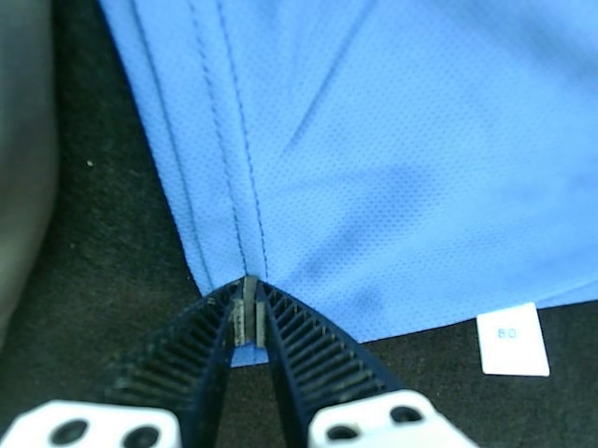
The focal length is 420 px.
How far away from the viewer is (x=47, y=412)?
72 millimetres

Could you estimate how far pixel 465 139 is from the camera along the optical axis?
131 millimetres

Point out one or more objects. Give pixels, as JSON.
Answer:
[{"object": "white size label", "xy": [511, 339]}]

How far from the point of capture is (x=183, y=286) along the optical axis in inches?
5.81

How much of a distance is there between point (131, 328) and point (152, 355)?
0.066 metres

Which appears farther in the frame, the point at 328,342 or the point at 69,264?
the point at 69,264

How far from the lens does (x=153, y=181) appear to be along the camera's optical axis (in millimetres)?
138

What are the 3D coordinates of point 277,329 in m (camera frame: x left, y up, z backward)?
(0.005, -0.027, -0.105)

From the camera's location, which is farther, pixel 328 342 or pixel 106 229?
pixel 106 229

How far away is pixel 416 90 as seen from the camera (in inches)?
4.97

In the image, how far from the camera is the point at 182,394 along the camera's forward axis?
0.084 metres

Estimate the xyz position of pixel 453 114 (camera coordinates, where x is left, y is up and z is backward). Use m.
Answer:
(-0.047, 0.032, -0.129)

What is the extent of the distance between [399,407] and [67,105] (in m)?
0.127

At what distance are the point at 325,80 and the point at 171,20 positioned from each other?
45 millimetres

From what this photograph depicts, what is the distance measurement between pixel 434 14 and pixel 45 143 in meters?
0.123

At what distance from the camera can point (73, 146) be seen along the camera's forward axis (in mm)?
136

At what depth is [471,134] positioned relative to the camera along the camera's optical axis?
0.131 meters
